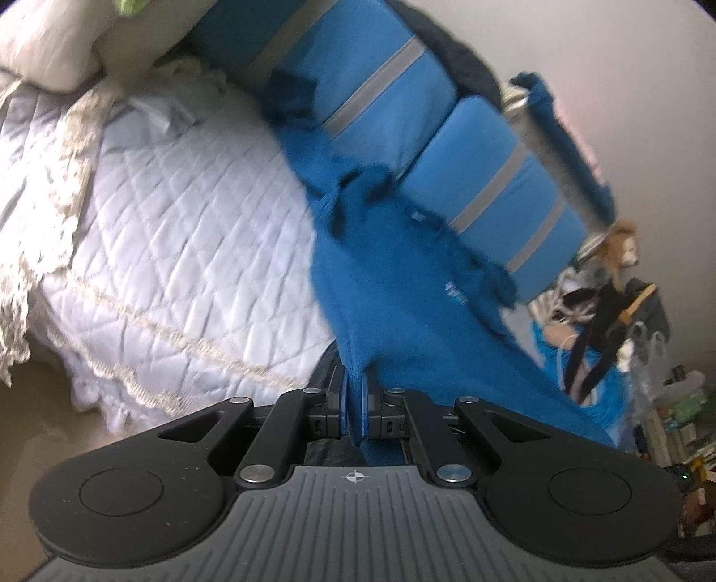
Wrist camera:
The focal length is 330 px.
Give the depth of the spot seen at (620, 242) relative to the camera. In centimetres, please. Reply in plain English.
In this image, the depth of the spot seen at (620, 242) is roughly 101.3 centimeters.
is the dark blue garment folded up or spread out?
it's spread out, with part of it hanging off the bed.
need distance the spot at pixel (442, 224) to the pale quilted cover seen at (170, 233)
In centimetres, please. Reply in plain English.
The real-world distance between the spot at pixel (442, 224) and the pale quilted cover seen at (170, 233) is approximately 56.9 centimeters.
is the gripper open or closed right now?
the gripper is closed, with the blue cloth at its fingertips.
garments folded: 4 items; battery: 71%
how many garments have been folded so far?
4 items
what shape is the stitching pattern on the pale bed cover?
diamonds
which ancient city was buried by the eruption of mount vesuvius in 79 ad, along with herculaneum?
pompeii was buried by that eruption.
